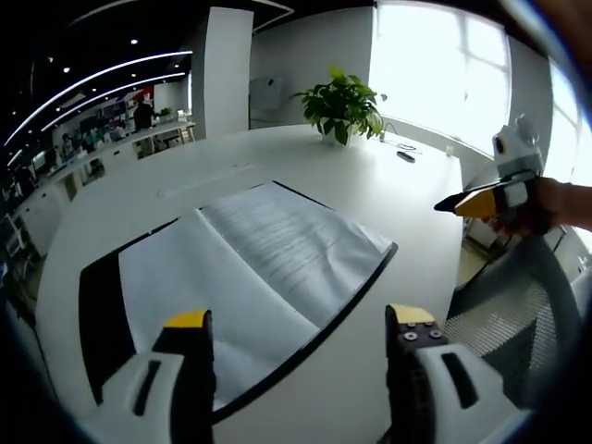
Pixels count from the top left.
> depth of the spot at pixel (x=307, y=189)
Write numbers in words.
Four hundred thirty-nine millimetres.
> Give me the range from the camera to the spot at pixel (x=210, y=199). Write numbers in words.
Three hundred eighty-six millimetres.
> Is the spot at pixel (x=343, y=59) nearer than 4000 millimetres to the camera or not? Write 1 for yes and 0 for no.
1
> Is it the case that the spot at pixel (x=203, y=252) is closer to the camera than the spot at pixel (x=379, y=147)? Write 1 for yes and 0 for no.
1
> Give me the range from the camera to the spot at pixel (x=293, y=364). Write numbers in words.
One hundred forty-eight millimetres.
